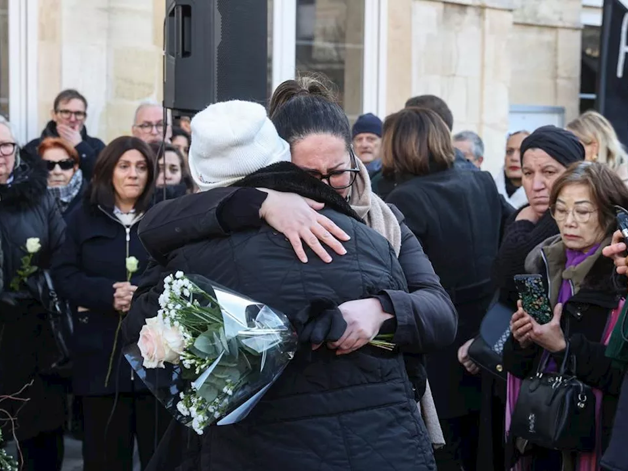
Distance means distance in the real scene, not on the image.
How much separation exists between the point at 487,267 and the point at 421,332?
2758mm

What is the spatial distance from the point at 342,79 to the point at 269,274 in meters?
8.25

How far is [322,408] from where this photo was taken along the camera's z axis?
2744 millimetres

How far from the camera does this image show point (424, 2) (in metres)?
10.7

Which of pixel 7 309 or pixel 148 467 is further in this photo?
pixel 7 309

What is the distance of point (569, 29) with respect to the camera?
1220 centimetres

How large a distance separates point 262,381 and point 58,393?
3389mm

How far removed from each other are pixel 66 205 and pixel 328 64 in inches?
167

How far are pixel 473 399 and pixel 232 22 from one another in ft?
7.05

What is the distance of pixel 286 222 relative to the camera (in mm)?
2753

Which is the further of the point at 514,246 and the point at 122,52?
the point at 122,52

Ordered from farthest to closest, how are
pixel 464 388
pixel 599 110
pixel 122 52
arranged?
pixel 599 110 > pixel 122 52 > pixel 464 388

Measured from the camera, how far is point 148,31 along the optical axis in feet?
29.8

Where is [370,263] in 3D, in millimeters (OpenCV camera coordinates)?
(139, 67, 2858)

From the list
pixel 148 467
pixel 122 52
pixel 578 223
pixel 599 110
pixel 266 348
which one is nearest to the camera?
pixel 266 348

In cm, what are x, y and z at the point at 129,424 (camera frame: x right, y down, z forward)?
(-89, 91, 567)

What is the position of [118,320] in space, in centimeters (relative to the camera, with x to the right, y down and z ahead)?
(-96, 42, 577)

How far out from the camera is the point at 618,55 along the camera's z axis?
37.1 feet

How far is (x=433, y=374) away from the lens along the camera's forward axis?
550cm

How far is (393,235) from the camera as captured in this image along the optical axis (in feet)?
10.9

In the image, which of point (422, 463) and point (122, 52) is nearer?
point (422, 463)

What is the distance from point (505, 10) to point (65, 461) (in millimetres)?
6346

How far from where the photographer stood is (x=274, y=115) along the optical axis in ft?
10.3
